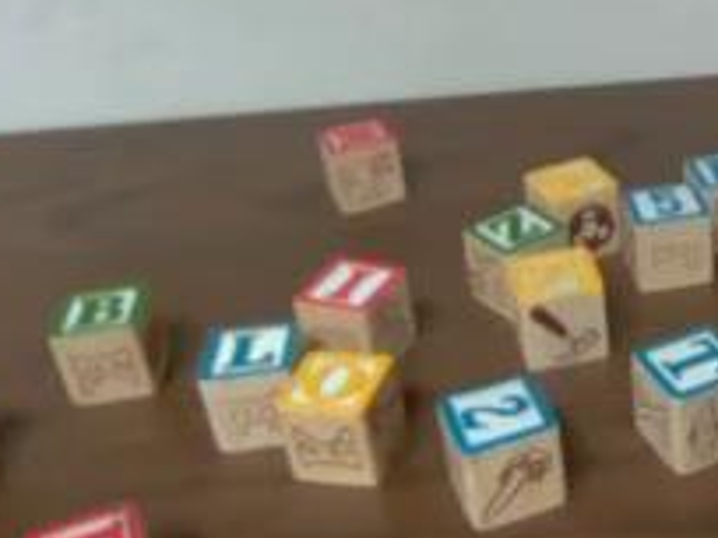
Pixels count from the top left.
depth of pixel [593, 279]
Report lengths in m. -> Pixel [593, 279] sits about 0.388 m away.
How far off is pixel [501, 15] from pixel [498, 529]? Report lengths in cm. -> That's roughly 33.4 cm.
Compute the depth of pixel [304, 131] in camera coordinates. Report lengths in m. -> It's roughly 0.612 m from the lens.
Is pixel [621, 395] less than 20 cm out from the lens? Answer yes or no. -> No
